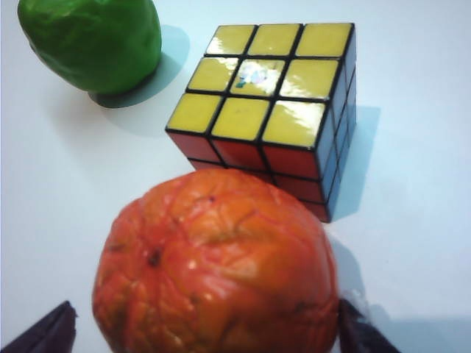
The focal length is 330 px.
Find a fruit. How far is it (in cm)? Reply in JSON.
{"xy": [216, 265], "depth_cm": 7.6}
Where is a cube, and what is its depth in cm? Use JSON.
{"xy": [266, 109], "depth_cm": 11.3}
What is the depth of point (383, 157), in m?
0.15
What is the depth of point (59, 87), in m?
0.27
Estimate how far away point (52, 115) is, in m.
0.25
